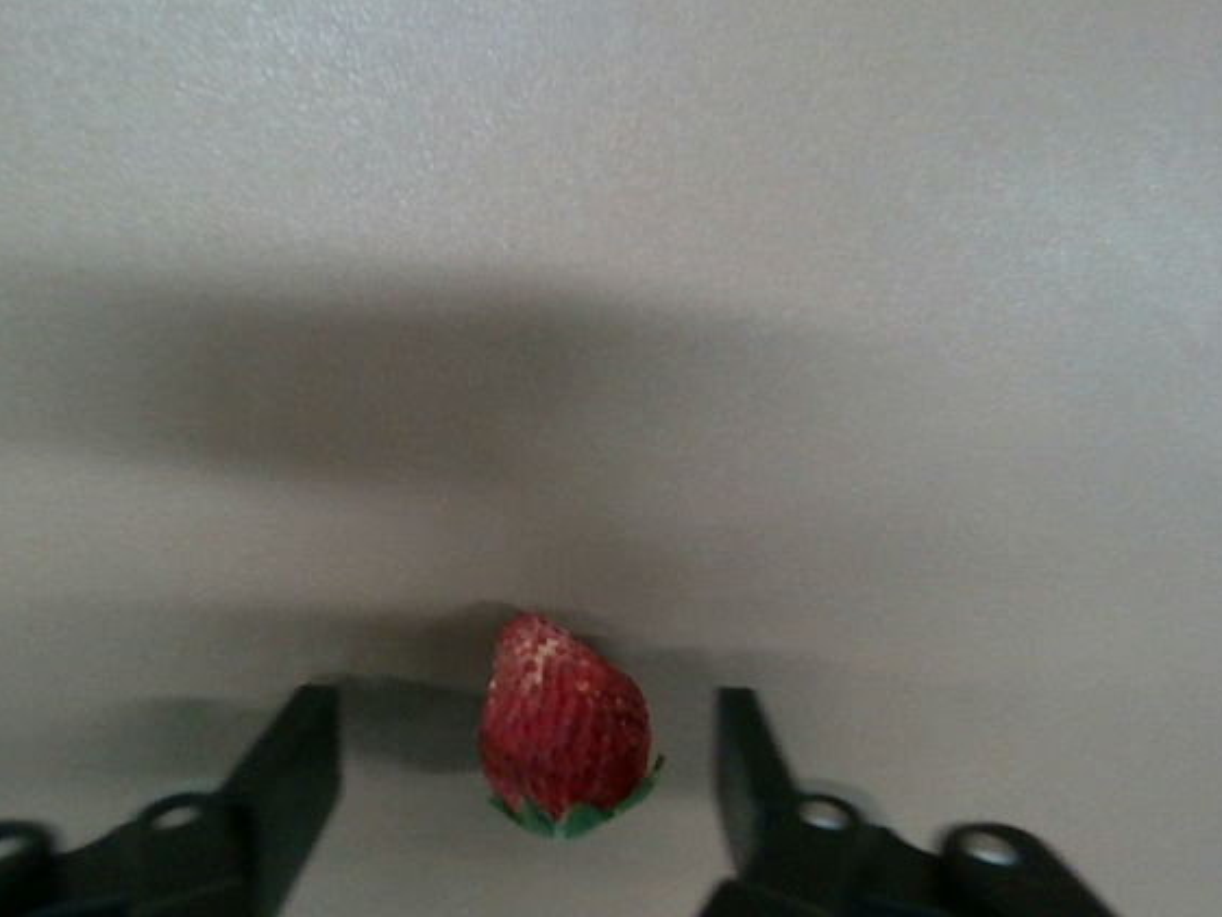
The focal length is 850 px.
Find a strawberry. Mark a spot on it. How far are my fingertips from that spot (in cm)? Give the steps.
Where the fingertips would meet: pixel (526, 722), depth ≈ 16.4 cm
Strawberry: pixel (565, 719), depth ≈ 13.2 cm
Forward = object depth - fingertip depth = 13.2 - 16.4 = -3.2 cm
Right of the fingertips ≈ 0.8 cm
Down from the fingertips ≈ -1.3 cm
Straight-line distance = √(forward² + right² + down²) = √((-3.2)² + 0.8² + (-1.3)²) = 3.5 cm
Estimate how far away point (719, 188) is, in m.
0.145
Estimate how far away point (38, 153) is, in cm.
12.3
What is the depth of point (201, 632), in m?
0.145
